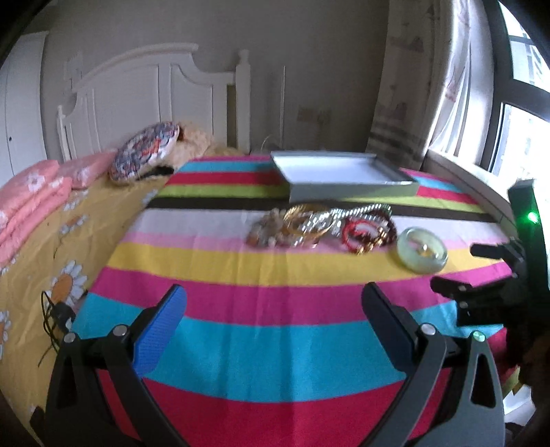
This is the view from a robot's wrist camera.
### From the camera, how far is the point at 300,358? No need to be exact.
14 centimeters

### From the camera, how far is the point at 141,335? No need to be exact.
6 centimeters

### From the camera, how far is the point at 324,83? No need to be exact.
92 centimeters

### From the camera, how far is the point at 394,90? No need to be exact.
68 centimeters

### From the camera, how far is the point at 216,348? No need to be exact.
14 centimeters

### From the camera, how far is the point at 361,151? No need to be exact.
114 centimeters

